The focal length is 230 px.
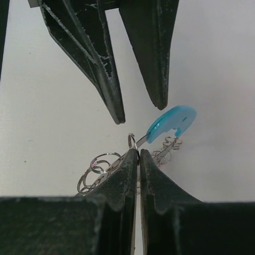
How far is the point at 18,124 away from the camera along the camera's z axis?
28.4 cm

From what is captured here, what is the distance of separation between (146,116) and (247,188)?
189 mm

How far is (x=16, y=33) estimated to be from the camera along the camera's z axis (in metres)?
0.313

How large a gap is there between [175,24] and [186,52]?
0.054m

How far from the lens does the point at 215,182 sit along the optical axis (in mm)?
324

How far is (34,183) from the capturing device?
27.2 centimetres

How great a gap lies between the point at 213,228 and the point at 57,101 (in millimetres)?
294

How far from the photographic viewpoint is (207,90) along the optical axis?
0.363 metres

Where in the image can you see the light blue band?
(171, 121)

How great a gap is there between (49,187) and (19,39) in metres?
0.198

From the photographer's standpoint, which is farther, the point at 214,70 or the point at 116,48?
the point at 214,70

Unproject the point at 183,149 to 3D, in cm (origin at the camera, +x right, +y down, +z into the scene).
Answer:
(8.2, 3.2, 32.6)

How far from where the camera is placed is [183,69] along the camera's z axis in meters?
0.362

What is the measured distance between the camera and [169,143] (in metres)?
0.318

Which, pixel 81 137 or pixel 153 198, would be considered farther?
pixel 81 137

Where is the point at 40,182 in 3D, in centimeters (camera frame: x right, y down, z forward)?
(-10.1, 6.4, 27.3)

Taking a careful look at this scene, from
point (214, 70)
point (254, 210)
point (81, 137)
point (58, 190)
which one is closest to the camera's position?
point (254, 210)

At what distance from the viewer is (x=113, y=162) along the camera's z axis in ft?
0.951
